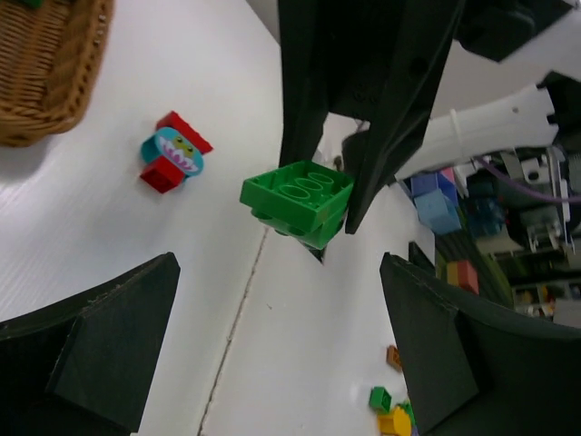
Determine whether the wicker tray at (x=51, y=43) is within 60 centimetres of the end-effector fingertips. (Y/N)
Y

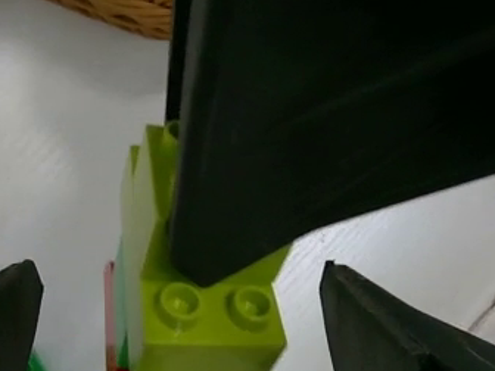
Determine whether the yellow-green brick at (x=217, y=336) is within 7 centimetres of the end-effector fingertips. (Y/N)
Y

